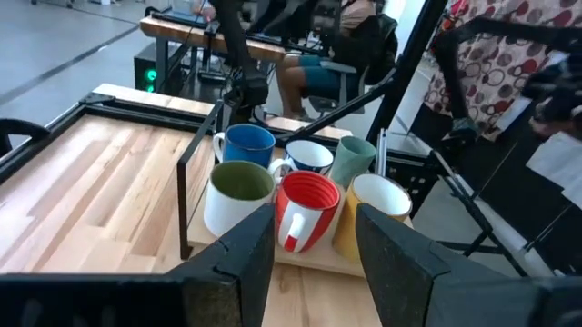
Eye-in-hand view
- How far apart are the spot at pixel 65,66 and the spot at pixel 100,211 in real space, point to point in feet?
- 10.1ft
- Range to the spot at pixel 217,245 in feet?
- 0.2ft
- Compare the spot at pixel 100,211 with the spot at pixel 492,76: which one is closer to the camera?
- the spot at pixel 100,211
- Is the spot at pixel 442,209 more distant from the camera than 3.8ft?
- yes
